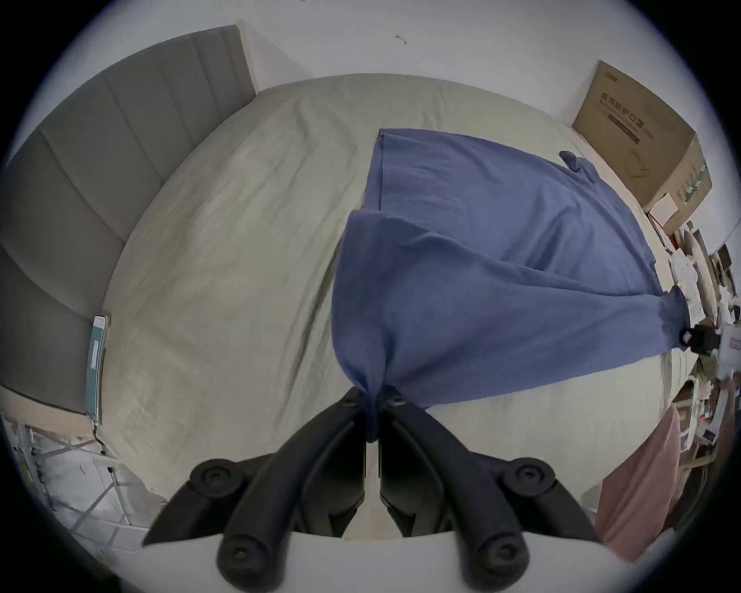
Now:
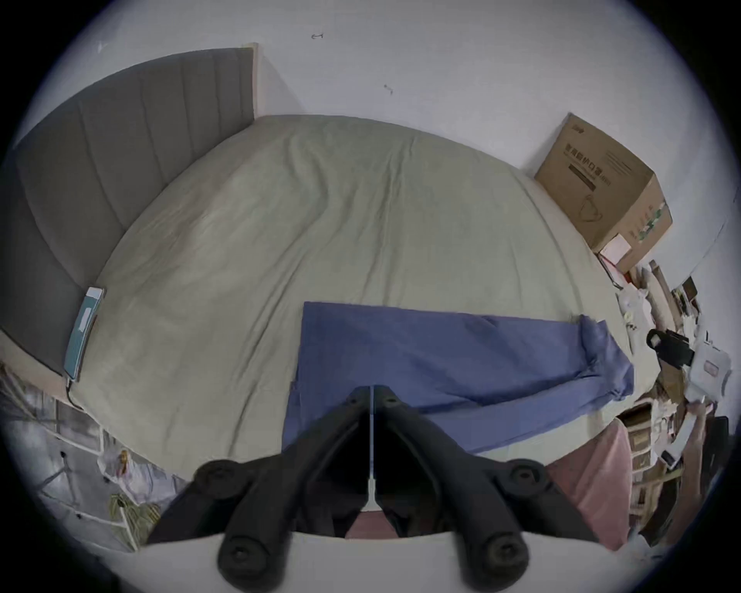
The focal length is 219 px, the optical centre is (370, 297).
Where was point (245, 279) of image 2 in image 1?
[264, 279]
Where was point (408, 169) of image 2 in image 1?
[448, 117]
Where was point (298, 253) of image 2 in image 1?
[334, 232]
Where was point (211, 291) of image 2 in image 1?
[222, 301]
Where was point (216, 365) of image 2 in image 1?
[242, 406]
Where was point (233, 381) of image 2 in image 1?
[268, 427]
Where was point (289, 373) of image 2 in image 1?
hidden
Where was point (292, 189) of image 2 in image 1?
[312, 151]
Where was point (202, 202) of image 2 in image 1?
[203, 188]
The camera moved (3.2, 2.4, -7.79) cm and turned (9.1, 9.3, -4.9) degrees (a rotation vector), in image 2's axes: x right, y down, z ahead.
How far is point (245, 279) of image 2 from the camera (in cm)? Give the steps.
Match in image 1: (264, 279)
Lens distortion: too large to triangulate
Depth by eye ~ 24.2 cm
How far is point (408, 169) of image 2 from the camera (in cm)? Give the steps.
Match in image 1: (448, 117)
Lens distortion: too large to triangulate
Depth by eye ~ 48.3 cm
